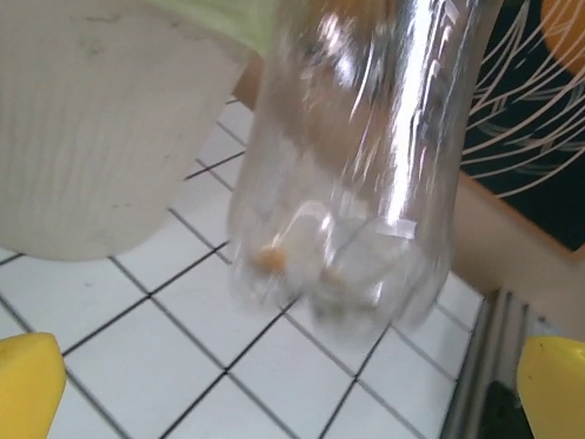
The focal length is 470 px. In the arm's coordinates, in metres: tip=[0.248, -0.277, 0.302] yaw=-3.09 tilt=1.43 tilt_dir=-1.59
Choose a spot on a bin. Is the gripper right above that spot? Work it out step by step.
Bin: at (61, 91)
Spot straight below the gripper: below the image
Offset right in the image ≈ -0.112 m
Offset up in the image ≈ 0.218 m
Image right, in the arm's axes = (cos(yaw), sin(yaw)) = (cos(-3.09), sin(-3.09)) = (-0.999, -0.052)
Image up, in the arm's axes = (-sin(yaw), cos(yaw)) = (0.052, -0.999)
Move = offset right × image right + offset up × image up = -0.112 × (-0.999, -0.052) + 0.218 × (0.052, -0.999) = (0.123, -0.212) m
Goal = tip + move = (0.248, -0.277) + (0.123, -0.212) = (0.371, -0.489) m
Length of the move = √(0.123² + (-0.212)²) = 0.245 m
Lined up (within 0.02 m)? 0.245 ≥ 0.02, so no
